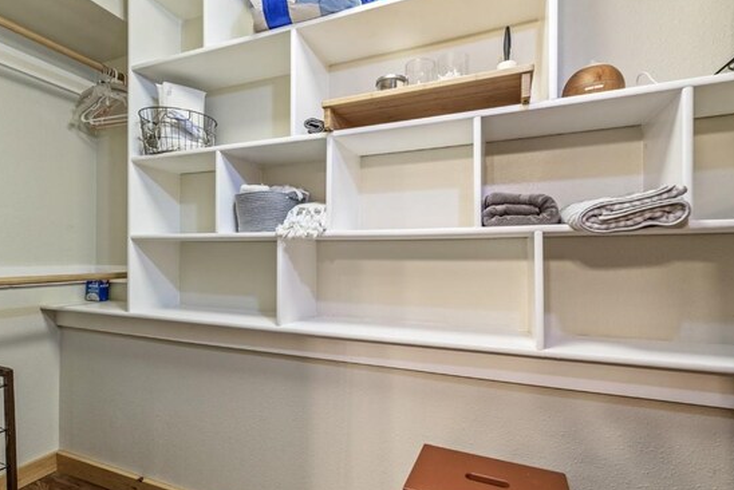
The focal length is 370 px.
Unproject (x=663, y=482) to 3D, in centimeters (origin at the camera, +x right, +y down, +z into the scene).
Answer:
(75, 61, 97)

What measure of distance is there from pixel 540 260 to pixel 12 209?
6.96 feet

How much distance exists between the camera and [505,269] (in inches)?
48.7

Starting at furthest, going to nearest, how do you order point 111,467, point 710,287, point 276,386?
point 111,467, point 276,386, point 710,287

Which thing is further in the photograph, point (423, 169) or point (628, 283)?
point (423, 169)

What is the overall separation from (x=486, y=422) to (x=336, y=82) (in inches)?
51.9

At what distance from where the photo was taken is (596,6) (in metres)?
1.20

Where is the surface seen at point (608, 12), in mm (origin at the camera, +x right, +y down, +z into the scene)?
(727, -701, 1186)

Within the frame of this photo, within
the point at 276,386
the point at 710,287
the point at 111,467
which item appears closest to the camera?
the point at 710,287

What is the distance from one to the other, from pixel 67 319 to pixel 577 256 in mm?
2143

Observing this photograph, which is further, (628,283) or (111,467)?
(111,467)

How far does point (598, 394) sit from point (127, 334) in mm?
1732

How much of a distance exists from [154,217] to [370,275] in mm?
999

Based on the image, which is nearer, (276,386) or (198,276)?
(276,386)

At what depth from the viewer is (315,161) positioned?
1.49m

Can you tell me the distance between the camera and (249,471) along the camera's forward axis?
137 centimetres

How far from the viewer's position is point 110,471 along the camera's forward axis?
1577mm

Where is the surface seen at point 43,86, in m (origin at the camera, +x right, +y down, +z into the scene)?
(-1.53, -0.75, 1.68)

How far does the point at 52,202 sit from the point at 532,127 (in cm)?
211

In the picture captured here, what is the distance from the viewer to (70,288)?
69.6 inches

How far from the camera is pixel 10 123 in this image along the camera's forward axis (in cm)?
157

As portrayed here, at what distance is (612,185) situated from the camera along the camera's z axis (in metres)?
1.16

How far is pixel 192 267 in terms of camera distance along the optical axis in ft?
5.55
